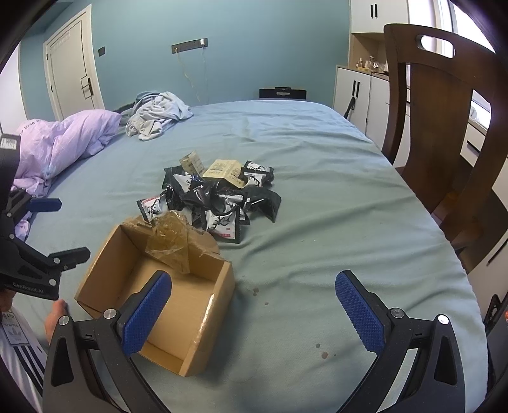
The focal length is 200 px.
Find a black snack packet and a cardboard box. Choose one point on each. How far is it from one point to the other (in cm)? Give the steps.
Black snack packet: at (263, 199), depth ≈ 34.0 cm
Cardboard box: at (180, 340), depth ≈ 19.5 cm
Difference in the image plane ≈ 20.9 cm
Depth difference = 34.0 - 19.5 = 14.5 cm
Straight-line distance = √(difference in the image plane² + depth difference²) = √(20.9² + 14.5²) = 25.4 cm
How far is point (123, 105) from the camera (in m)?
1.583
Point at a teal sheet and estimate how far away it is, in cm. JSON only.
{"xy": [288, 350], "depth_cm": 18.3}
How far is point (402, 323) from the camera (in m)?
0.053
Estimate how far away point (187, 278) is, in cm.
25.5
